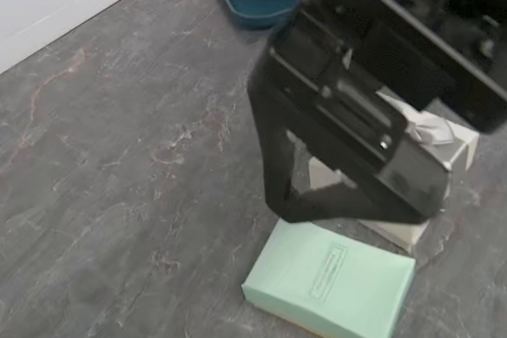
The mint-green box length, in centimetres? 8.0 centimeters
Quick one: depth of the mint-green box, in centimetres? 24.4 centimeters
